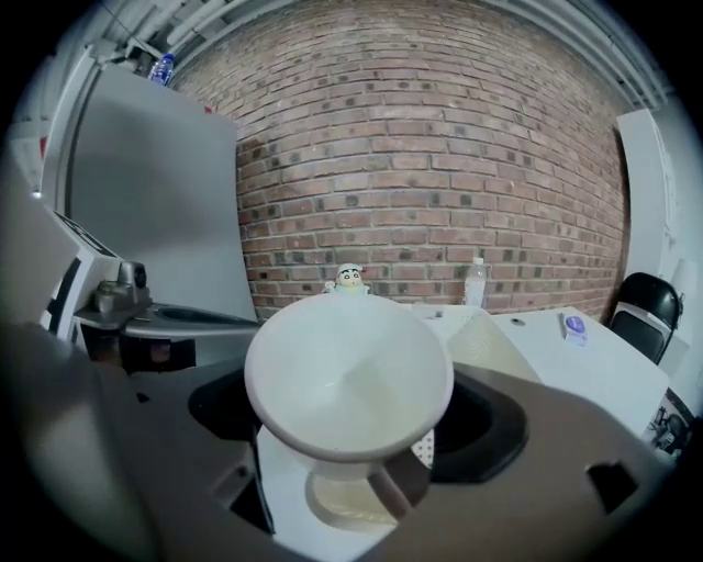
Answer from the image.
Query: the depth at the basket at [483, 340] (cm)? Roughly is fine. Number only.
Result: 27
Query: How far into the scene is the surface at [327, 130], counting from the camera (cm)? Roughly is fine. Number only.
Result: 43
Query: Say how far the surface at [456, 270] is from the basket at [483, 340]. Report lengths in cm. Roughly is fine. Number only.
Result: 29
Query: Is the surface at [346, 133] less than 19 cm from the camera?
Result: no
Query: camera to the surface at [279, 273] distance pls
Report lengths in cm. Roughly is fine. Number only.
Result: 61
